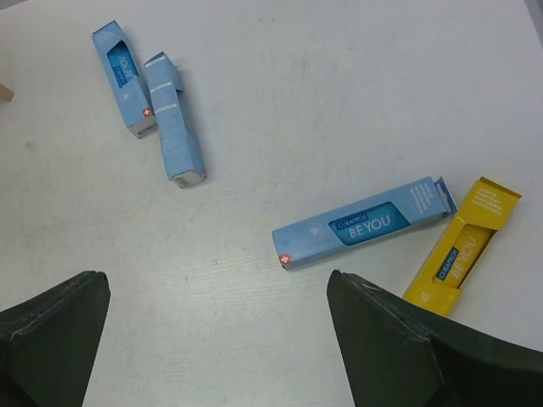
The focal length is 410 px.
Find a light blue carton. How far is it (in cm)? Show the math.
Location: (111, 42)
Endpoints: (110, 85), (139, 74)
Apparent span = sqrt((139 - 110)**2 + (85 - 74)**2) = 31 px
Actual span ~ 3.9 cm
Depth = focal length * actual span / apparent span = 410 * 3.9 / 31 = 51.6 cm
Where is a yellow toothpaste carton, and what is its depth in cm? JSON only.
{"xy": [486, 208], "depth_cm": 35.4}
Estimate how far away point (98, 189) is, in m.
0.517
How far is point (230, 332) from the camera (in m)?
0.427
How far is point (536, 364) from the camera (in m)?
0.064
